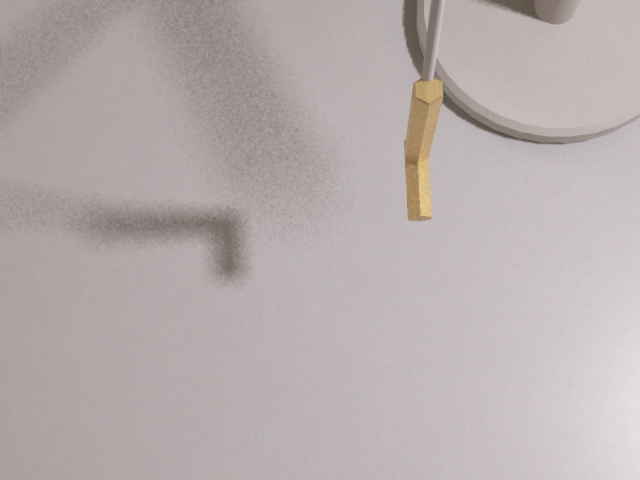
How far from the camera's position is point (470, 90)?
431mm

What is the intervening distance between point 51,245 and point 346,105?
158 mm

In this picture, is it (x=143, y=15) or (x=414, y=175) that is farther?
(x=143, y=15)

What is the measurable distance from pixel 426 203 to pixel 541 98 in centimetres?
14.7

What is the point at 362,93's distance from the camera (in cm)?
44.8

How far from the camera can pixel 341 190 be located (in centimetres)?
43.6

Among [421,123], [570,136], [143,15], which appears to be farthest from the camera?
[143,15]

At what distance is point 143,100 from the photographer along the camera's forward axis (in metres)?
0.45

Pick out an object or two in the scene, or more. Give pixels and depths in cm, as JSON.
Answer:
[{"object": "hex key", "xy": [420, 146], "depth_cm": 29.1}]

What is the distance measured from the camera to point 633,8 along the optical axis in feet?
1.43

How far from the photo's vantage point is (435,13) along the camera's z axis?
8.50 inches

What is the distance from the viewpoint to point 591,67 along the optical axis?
430 millimetres

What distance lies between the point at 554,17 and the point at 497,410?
186 mm

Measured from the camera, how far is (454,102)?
44.1cm

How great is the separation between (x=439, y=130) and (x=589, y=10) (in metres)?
0.09

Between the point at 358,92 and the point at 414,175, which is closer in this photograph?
the point at 414,175

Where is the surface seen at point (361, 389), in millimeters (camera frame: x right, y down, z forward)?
(19, 68, 412)

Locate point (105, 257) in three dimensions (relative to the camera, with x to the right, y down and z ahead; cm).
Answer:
(-10.2, 0.8, 43.4)
